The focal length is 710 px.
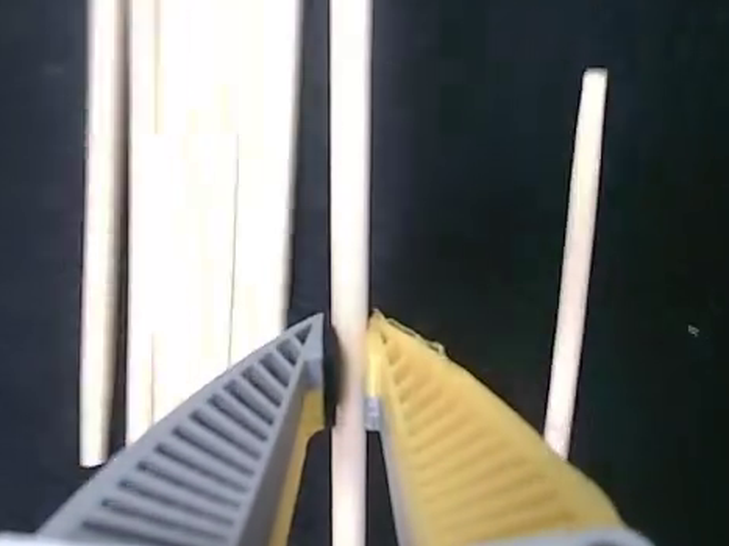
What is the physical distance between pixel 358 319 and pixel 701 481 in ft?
0.30

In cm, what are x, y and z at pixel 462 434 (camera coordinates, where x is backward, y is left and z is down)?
(-10.2, -1.4, 2.3)

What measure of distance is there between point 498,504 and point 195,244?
9.0 cm

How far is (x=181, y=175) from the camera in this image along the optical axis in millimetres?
149

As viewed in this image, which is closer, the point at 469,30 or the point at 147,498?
the point at 147,498

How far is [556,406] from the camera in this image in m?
0.16

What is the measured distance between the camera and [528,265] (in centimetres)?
15.1

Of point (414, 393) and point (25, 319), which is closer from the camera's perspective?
point (414, 393)

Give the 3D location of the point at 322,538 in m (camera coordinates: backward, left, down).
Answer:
(-0.169, 0.010, 0.061)

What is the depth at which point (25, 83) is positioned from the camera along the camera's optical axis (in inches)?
5.73

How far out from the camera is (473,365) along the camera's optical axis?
0.16 metres

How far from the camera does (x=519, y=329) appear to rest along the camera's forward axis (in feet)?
0.51

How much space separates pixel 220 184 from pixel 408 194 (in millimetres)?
40

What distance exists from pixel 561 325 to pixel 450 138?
4.7cm

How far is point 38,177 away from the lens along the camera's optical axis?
0.15m

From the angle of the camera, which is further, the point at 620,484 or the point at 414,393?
the point at 620,484

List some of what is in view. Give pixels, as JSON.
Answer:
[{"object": "single wooden chopstick", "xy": [352, 95]}]

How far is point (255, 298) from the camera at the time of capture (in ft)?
0.51
